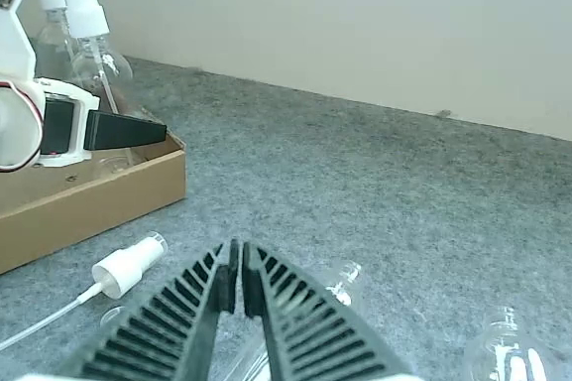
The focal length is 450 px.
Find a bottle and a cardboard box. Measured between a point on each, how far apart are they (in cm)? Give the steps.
Bottle: at (510, 367), depth ≈ 22.0 cm
Cardboard box: at (7, 219), depth ≈ 23.9 cm
Gap across the image ≈ 26.7 cm
Depth gap = 23.9 - 22.0 = 1.9 cm
Total distance = √(gap across the image² + depth gap²) = √(26.7² + 1.9²) = 26.8 cm
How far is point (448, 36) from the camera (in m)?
0.397
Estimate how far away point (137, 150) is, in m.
0.335
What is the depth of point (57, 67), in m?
0.329
